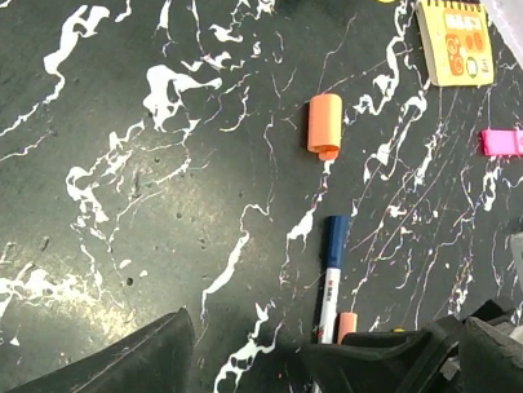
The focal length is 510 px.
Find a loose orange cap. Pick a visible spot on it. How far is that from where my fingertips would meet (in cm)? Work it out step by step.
Where the fingertips would meet: pixel (323, 327), depth ≈ 14.9 cm
Loose orange cap: pixel (323, 126), depth ≈ 35.6 cm
Ahead = object depth − fingertip depth = 35.6 − 14.9 = 20.7 cm
Right of the fingertips ≈ -0.2 cm
Down from the fingertips ≈ -11.5 cm
Distance = √(ahead² + right² + down²) = √(20.7² + (-0.2)² + (-11.5)²) = 23.7 cm
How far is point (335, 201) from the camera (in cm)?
38.1
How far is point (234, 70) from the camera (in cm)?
33.1
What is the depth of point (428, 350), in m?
0.243
